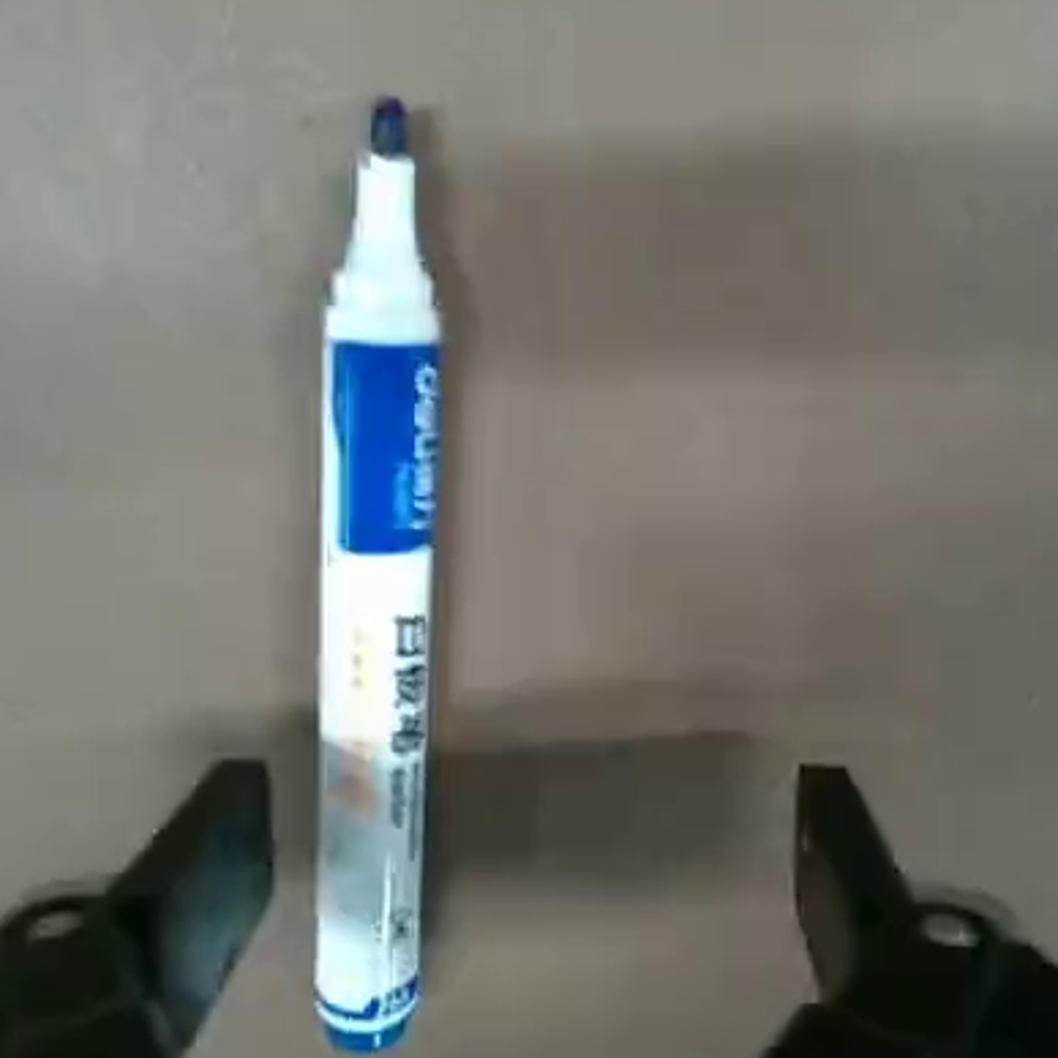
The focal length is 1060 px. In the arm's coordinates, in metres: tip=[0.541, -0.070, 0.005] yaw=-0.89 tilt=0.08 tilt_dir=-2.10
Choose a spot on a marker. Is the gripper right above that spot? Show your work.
Marker: at (380, 603)
Where the gripper would land: (539, 769)
Gap right in the picture ≈ -0.020 m
Gap up in the picture ≈ 0.032 m
Picture right, in the arm's axes = (cos(yaw), sin(yaw)) = (cos(-0.89), sin(-0.89)) = (0.629, -0.777)
Picture up, in the arm's axes = (-sin(yaw), cos(yaw)) = (0.777, 0.629)
Move = gap right * picture right + gap up * picture up = -0.020 * (0.629, -0.777) + 0.032 * (0.777, 0.629) = (0.012, 0.036) m
New position = tip + move = (0.541, -0.070) + (0.012, 0.036) = (0.553, -0.034) m
Distance to move = sqrt(0.012^2 + 0.036^2) = 0.038 m
Lined up (within 0.02 m)? 0.038 >= 0.02, so no
